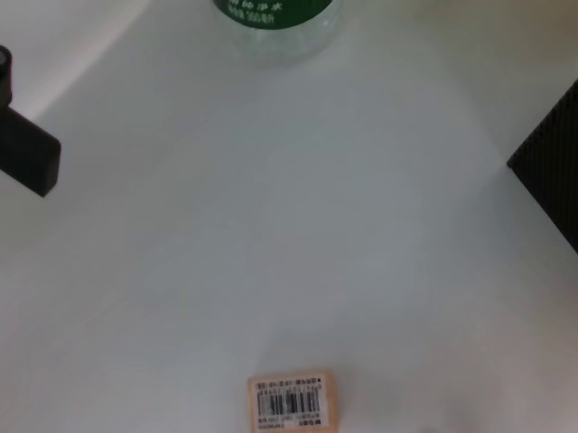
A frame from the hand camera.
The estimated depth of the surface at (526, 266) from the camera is 21.6 cm.
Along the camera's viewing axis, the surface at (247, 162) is 23.6 cm out.
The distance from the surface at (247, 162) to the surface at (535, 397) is 14.5 cm.
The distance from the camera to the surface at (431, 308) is 21.4 cm.
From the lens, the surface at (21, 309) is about 22.2 cm away.
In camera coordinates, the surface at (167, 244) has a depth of 22.7 cm.
